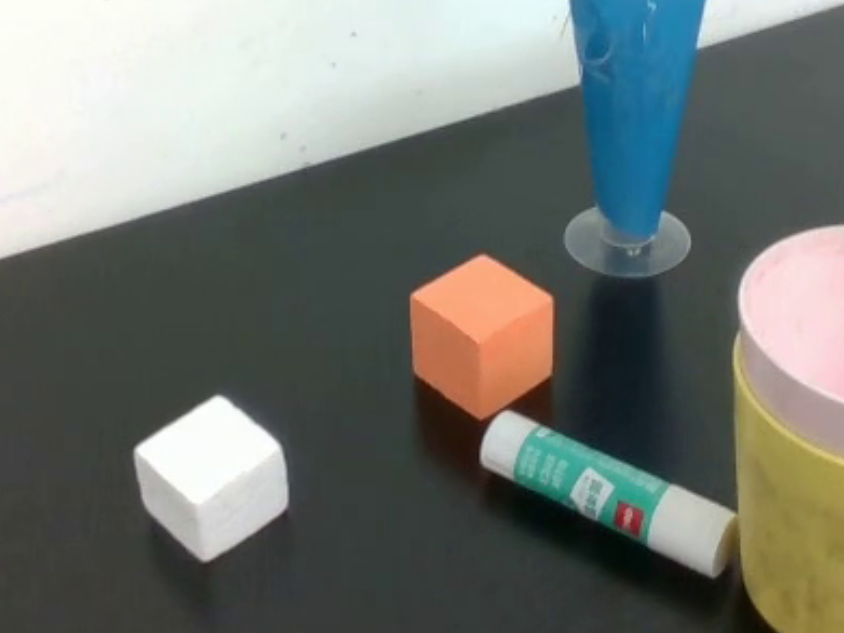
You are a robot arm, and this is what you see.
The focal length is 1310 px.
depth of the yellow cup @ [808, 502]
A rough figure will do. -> The depth is 33 centimetres.
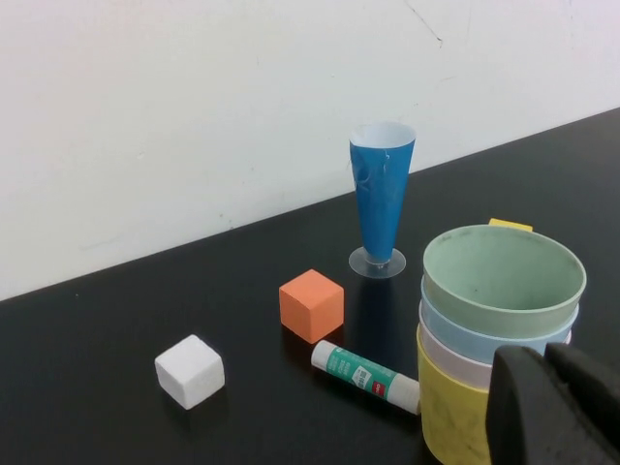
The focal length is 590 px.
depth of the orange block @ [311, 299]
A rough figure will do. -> The depth is 44 centimetres.
